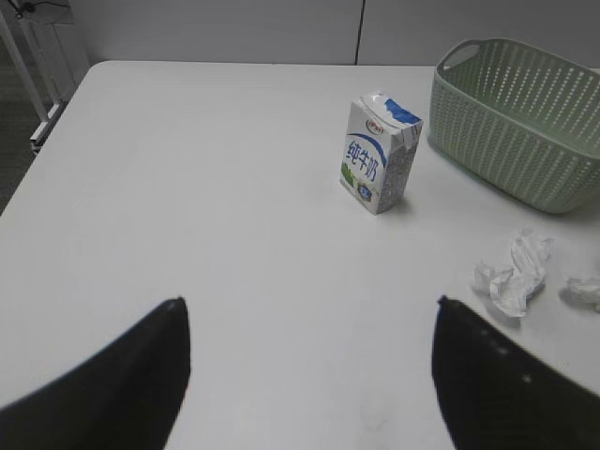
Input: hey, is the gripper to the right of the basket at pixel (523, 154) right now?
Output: no
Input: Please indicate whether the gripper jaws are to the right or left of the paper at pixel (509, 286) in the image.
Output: left
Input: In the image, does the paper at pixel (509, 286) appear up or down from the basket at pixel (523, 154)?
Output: down
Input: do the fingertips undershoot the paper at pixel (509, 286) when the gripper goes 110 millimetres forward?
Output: yes
